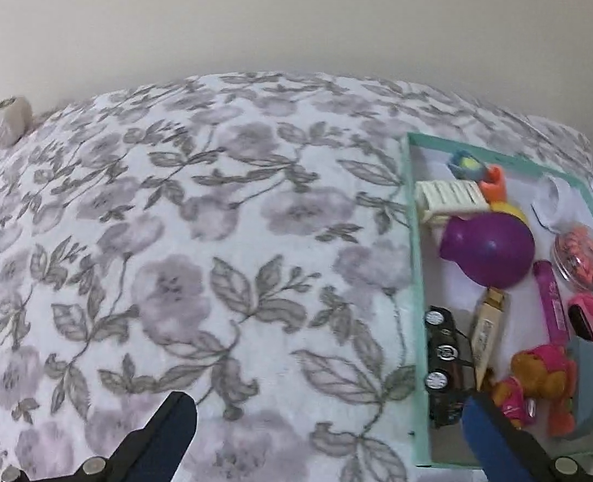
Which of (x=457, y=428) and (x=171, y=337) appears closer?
(x=457, y=428)

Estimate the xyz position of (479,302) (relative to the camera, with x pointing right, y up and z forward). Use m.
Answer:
(0.137, -0.042, 0.221)

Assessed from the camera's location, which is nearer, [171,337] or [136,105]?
[171,337]

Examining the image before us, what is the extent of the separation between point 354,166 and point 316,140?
0.06 metres

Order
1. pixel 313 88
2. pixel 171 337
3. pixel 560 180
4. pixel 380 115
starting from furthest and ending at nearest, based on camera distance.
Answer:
pixel 313 88, pixel 380 115, pixel 560 180, pixel 171 337

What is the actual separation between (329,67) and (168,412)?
1.731 ft

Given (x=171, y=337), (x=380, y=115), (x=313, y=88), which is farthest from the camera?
(x=313, y=88)

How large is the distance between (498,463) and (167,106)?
50.9 cm

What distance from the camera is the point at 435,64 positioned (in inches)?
17.81

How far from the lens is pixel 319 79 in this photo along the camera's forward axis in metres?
0.46

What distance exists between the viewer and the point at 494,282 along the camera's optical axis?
211mm

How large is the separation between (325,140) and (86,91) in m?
0.54

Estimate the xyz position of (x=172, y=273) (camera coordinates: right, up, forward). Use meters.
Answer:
(-0.097, -0.023, 0.248)

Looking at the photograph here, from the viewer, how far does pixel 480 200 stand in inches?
8.89

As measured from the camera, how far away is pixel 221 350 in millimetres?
207

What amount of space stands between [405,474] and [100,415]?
0.668 feet

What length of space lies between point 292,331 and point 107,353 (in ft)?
0.45

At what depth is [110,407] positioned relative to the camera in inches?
7.13

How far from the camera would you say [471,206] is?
222 mm

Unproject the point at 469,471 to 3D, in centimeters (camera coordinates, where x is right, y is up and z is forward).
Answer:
(10.4, -13.6, 14.7)

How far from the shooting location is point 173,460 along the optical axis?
78 mm

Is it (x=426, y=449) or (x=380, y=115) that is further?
(x=380, y=115)

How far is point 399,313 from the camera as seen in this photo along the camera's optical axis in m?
0.22
